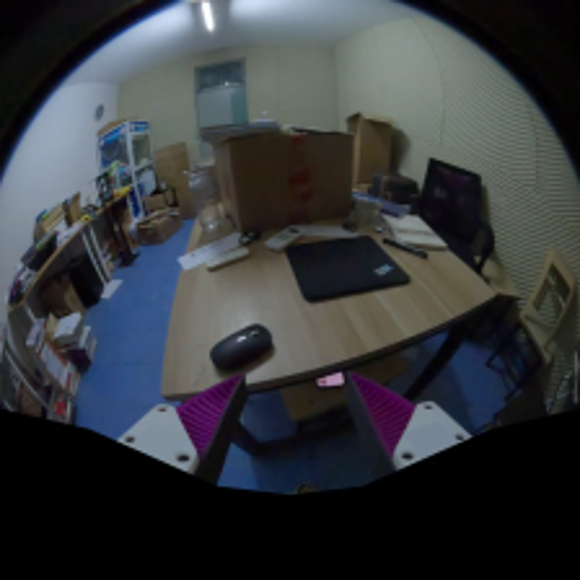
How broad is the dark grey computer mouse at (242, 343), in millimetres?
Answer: roughly 56 mm
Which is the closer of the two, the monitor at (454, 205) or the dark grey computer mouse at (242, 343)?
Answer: It looks like the dark grey computer mouse is nearer.
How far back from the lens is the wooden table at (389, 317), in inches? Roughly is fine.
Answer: It's roughly 15 in from the lens.
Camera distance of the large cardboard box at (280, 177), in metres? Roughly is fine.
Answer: Somewhere near 0.61 m.
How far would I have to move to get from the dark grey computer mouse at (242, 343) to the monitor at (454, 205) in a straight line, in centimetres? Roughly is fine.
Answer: It's about 164 cm.
